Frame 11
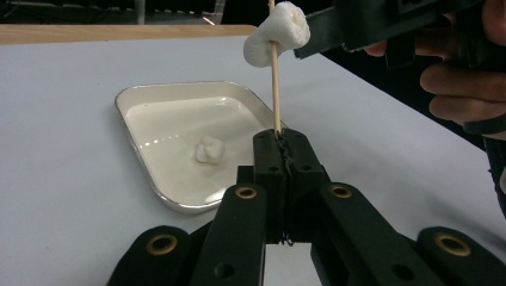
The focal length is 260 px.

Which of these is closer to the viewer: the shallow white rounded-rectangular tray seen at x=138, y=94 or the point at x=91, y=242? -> the point at x=91, y=242
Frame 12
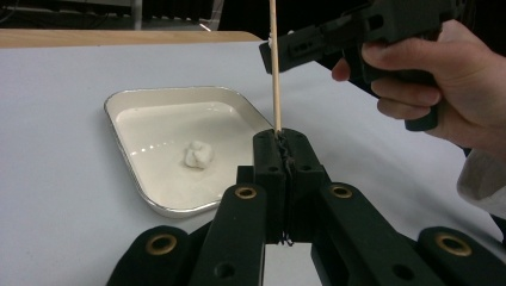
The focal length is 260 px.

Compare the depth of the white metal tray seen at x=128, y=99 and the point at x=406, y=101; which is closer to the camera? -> the point at x=406, y=101
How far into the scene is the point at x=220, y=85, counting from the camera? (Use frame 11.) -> 0.308 m
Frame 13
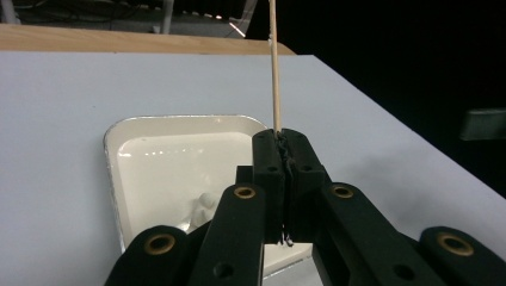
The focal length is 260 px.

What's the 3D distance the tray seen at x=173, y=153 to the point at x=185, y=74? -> 0.140 m
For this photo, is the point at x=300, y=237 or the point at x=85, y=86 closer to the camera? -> the point at x=300, y=237
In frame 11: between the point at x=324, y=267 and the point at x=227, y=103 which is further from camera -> the point at x=227, y=103
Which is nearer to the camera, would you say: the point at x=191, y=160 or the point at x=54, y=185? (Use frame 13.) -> the point at x=54, y=185
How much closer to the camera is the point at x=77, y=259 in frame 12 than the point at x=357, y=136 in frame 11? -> 0.196 m
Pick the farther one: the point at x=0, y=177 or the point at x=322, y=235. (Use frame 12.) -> the point at x=0, y=177
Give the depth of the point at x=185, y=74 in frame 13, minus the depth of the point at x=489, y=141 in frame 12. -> 0.126 m
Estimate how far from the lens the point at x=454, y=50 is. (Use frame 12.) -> 0.162 m
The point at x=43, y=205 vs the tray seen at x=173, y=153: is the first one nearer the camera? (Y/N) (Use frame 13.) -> Y
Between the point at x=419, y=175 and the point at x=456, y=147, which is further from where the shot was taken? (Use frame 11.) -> the point at x=456, y=147
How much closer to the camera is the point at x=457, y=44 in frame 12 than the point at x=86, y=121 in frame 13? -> 0.054 m
